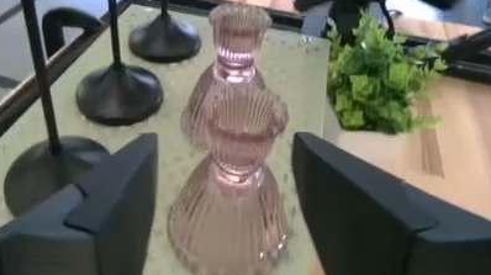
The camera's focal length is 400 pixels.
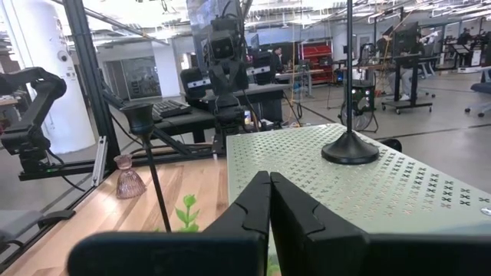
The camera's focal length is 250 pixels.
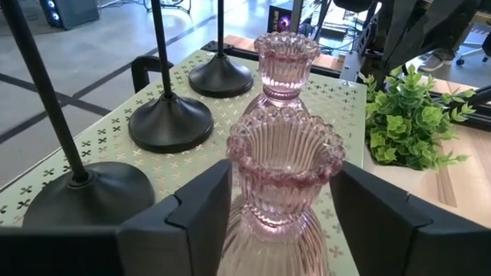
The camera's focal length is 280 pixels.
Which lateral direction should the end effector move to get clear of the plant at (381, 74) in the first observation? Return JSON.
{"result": "left"}
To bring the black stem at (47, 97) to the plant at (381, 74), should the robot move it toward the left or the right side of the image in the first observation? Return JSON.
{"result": "right"}
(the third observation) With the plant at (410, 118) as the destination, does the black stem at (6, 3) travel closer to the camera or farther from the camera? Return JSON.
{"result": "farther"}
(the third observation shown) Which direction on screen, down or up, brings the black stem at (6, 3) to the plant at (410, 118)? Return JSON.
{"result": "down"}
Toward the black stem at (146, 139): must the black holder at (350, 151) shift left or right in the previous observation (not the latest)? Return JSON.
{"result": "left"}
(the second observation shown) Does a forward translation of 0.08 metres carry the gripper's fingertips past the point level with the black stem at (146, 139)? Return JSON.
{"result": false}
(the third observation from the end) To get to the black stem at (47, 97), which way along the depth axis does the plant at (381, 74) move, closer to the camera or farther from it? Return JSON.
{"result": "closer"}
